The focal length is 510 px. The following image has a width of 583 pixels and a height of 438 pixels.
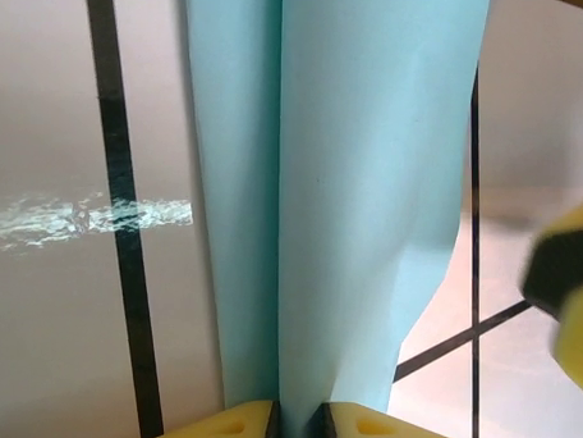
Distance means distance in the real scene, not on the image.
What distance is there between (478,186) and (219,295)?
0.09 m

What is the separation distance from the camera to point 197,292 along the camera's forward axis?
0.08m

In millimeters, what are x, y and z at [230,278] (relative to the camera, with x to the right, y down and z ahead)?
(-10, 10, 86)

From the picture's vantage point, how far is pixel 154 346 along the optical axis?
0.262ft

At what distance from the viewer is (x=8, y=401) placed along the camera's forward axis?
6.6 centimetres

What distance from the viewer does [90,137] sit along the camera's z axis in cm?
7.2

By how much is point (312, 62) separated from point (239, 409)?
0.195ft

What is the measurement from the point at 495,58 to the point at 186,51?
0.10 m

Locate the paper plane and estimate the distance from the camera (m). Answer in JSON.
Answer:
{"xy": [373, 160], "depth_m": 0.099}

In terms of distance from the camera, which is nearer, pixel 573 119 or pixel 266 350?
pixel 266 350

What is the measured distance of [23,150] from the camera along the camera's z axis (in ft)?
0.22

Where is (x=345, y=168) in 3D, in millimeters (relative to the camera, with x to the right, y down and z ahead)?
(10, -9, 92)

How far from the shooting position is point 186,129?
3.21 inches

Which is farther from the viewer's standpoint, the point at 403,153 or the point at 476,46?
the point at 476,46

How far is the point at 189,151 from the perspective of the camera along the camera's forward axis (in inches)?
3.24

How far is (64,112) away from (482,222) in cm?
11.5

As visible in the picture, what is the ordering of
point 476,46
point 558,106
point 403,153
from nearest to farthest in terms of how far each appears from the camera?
point 403,153 < point 476,46 < point 558,106

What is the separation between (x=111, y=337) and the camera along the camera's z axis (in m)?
0.07
